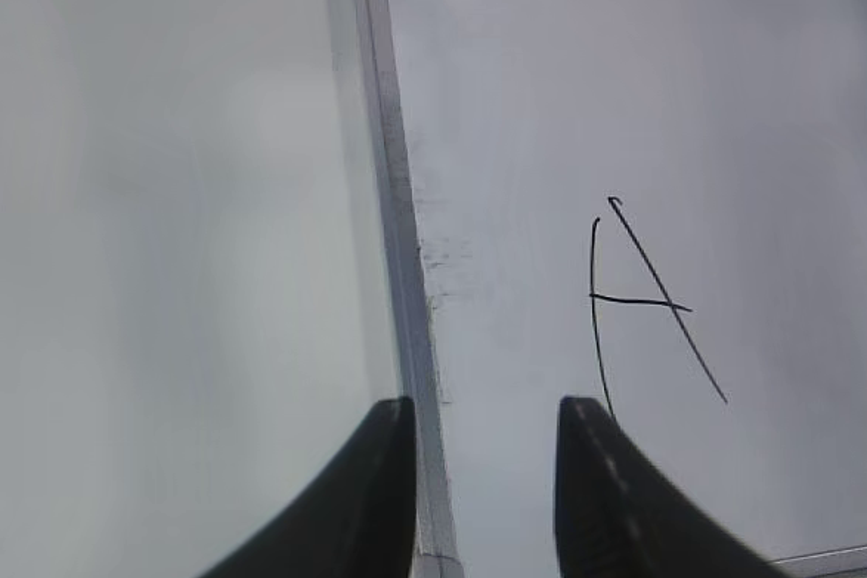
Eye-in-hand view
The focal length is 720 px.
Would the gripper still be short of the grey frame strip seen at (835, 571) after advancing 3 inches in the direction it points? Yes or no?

Yes

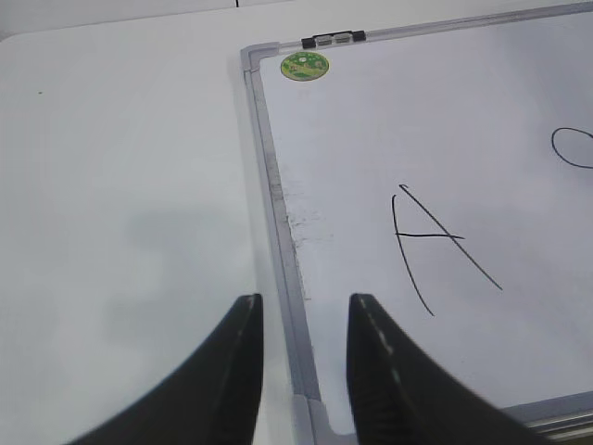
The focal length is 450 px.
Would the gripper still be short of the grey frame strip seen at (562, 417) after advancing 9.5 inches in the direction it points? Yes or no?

No

